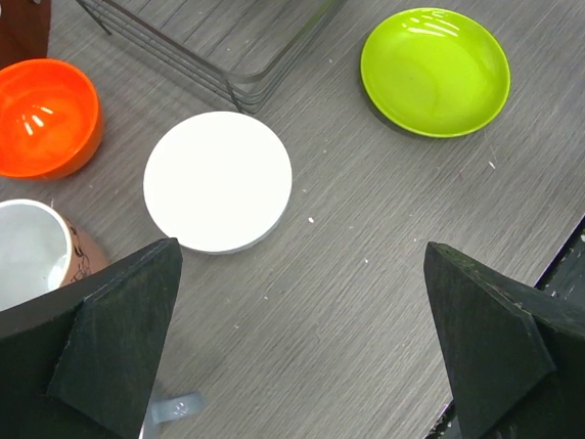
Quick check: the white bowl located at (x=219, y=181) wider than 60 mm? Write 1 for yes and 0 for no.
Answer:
1
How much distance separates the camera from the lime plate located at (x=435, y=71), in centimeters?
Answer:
46.2 cm
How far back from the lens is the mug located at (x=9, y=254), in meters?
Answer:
0.332 m
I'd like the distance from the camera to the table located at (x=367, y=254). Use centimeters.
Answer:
40.2 cm
